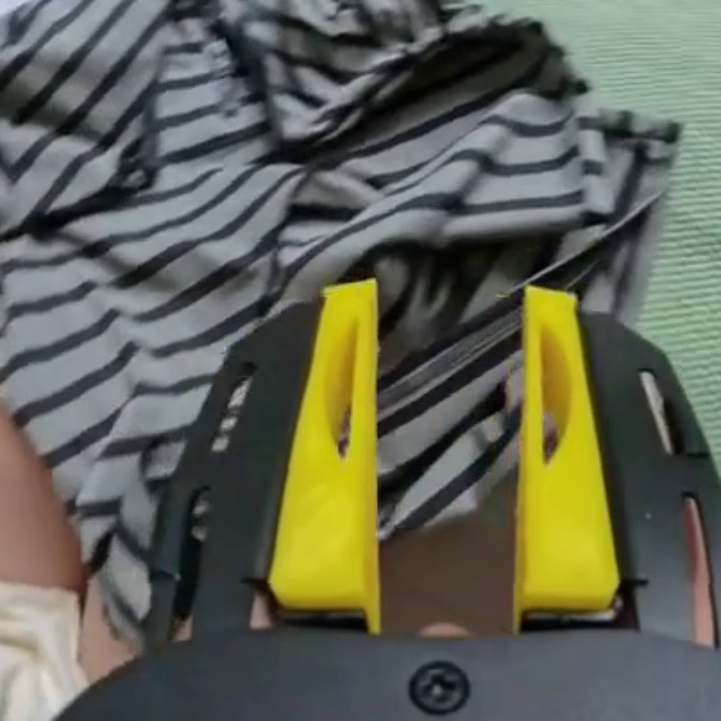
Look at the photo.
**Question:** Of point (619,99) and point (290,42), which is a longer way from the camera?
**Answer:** Point (290,42)

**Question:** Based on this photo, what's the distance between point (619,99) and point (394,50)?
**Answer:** About 6.9 inches

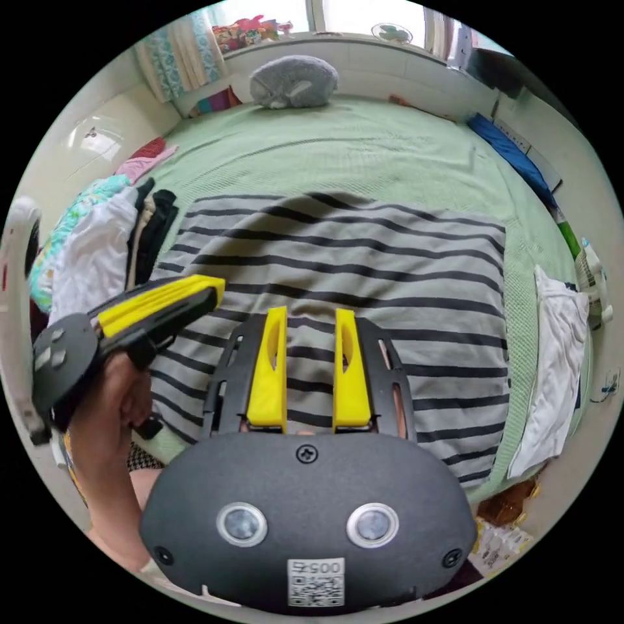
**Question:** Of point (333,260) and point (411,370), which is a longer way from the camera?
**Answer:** Point (333,260)

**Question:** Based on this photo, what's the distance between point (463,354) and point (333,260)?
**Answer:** About 6.4 inches

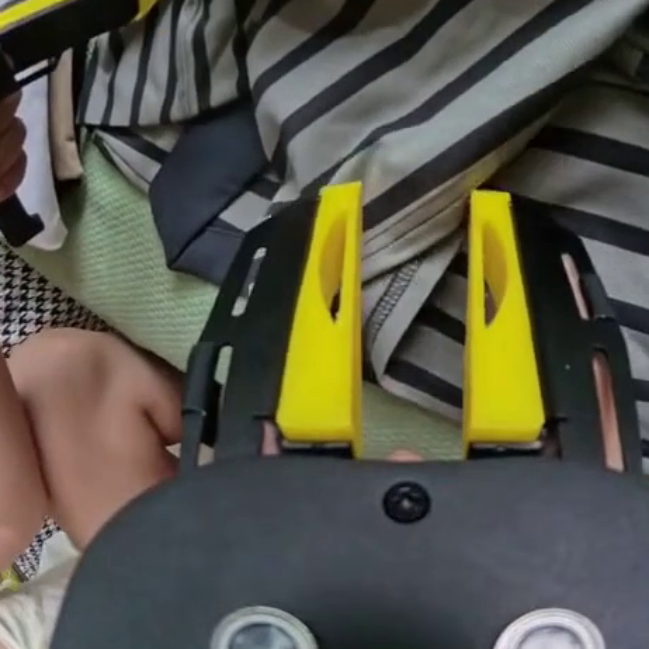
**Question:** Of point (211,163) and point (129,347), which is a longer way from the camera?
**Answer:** Point (129,347)

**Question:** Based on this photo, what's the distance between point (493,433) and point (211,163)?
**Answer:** About 8.5 inches

